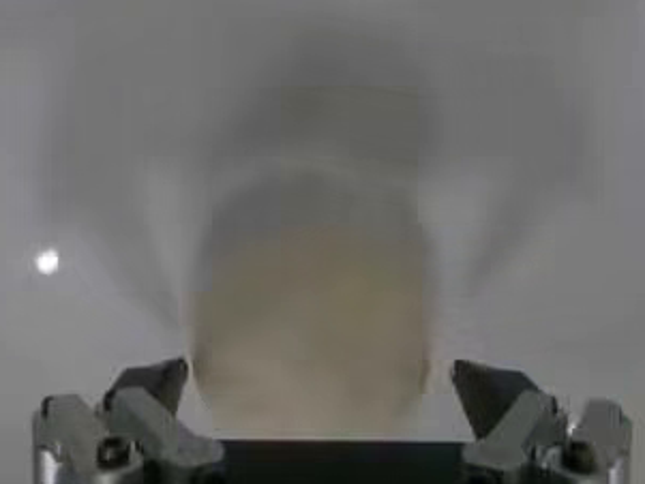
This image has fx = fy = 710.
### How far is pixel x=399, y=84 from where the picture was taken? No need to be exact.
Looks like 0.25 metres.

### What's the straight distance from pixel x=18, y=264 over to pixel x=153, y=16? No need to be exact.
0.09 metres or so.

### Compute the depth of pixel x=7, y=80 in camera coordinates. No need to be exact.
0.22 metres or so.

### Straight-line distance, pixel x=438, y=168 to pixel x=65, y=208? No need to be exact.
Close to 0.13 metres.

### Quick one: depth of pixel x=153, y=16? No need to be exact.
It's 0.23 metres away.

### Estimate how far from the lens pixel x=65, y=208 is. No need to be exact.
I'd estimate 0.23 metres.

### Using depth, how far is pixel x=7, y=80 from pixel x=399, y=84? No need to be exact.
~0.13 metres

